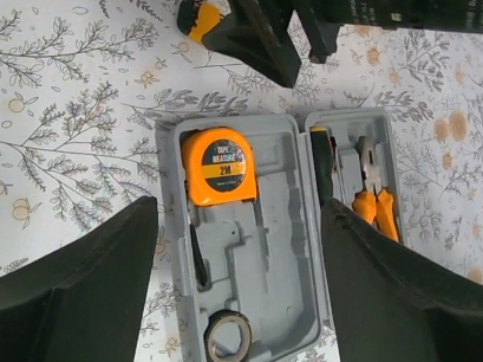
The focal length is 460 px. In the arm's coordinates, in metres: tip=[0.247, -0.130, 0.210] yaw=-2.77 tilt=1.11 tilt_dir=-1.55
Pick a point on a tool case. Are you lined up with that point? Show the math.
Tool case: pixel (260, 246)
Going straight down, the gripper lands at: (71, 204)
Error right in the image: about 0.150 m
Error up in the image: about -0.035 m
Image right, in the arm's axes = (cos(yaw), sin(yaw)) = (cos(-2.77), sin(-2.77)) = (-0.932, -0.363)
Image up, in the arm's axes = (-sin(yaw), cos(yaw)) = (0.363, -0.932)
Move = error right * image right + error up * image up = 0.150 * (-0.932, -0.363) + (-0.035) * (0.363, -0.932) = (-0.153, -0.022) m
New position = tip + move = (0.247, -0.130) + (-0.153, -0.022) = (0.094, -0.152) m
Distance to move = sqrt((-0.153)^2 + (-0.022)^2) = 0.155 m
Lined up (within 0.02 m)? 0.155 >= 0.02, so no
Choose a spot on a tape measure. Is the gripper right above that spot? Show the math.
Tape measure: pixel (217, 155)
Going straight down, the gripper lands at: (71, 204)
Error right in the image: about 0.098 m
Error up in the image: about 0.037 m
Image right, in the arm's axes = (cos(yaw), sin(yaw)) = (cos(-2.77), sin(-2.77)) = (-0.932, -0.363)
Image up, in the arm's axes = (-sin(yaw), cos(yaw)) = (0.363, -0.932)
Move = error right * image right + error up * image up = 0.098 * (-0.932, -0.363) + 0.037 * (0.363, -0.932) = (-0.078, -0.070) m
New position = tip + move = (0.247, -0.130) + (-0.078, -0.070) = (0.169, -0.200) m
Distance to move = sqrt((-0.078)^2 + (-0.070)^2) = 0.105 m
Lined up (within 0.02 m)? 0.105 >= 0.02, so no
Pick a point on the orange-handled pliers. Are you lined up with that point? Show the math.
Orange-handled pliers: pixel (372, 202)
Going straight down, the gripper lands at: (71, 204)
Error right in the image: about 0.273 m
Error up in the image: about 0.002 m
Image right, in the arm's axes = (cos(yaw), sin(yaw)) = (cos(-2.77), sin(-2.77)) = (-0.932, -0.363)
Image up, in the arm's axes = (-sin(yaw), cos(yaw)) = (0.363, -0.932)
Move = error right * image right + error up * image up = 0.273 * (-0.932, -0.363) + 0.002 * (0.363, -0.932) = (-0.254, -0.101) m
New position = tip + move = (0.247, -0.130) + (-0.254, -0.101) = (-0.007, -0.231) m
Distance to move = sqrt((-0.254)^2 + (-0.101)^2) = 0.273 m
Lined up (within 0.02 m)? 0.273 >= 0.02, so no
